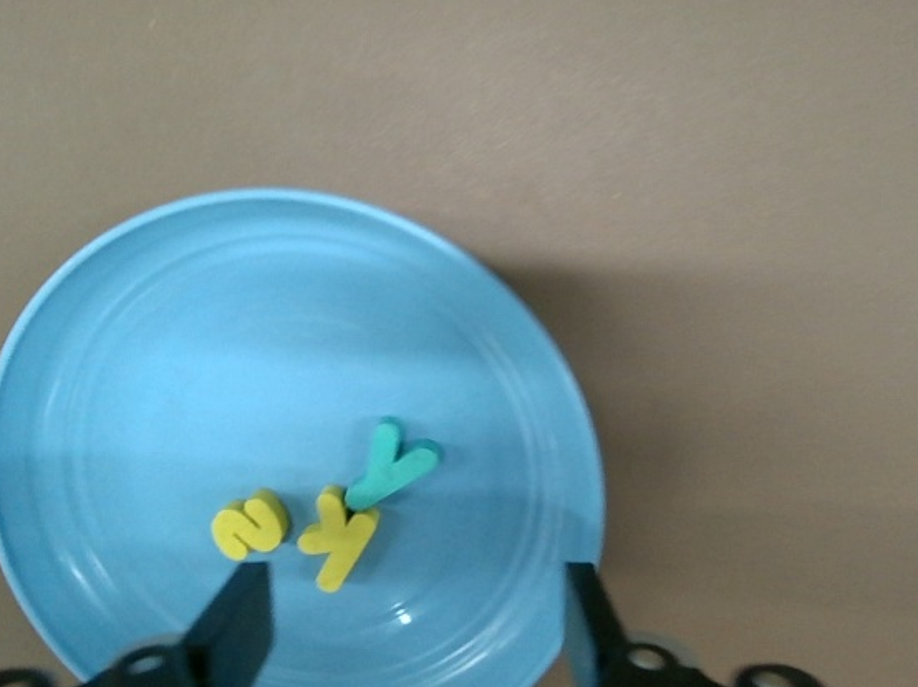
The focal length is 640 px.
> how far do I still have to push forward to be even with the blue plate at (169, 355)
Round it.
5 cm
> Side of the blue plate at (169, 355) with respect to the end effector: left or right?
left
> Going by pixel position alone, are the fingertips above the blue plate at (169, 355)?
no
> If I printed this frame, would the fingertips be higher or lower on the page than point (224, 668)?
higher
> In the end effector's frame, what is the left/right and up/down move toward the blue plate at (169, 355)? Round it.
left by 8 cm, up by 5 cm
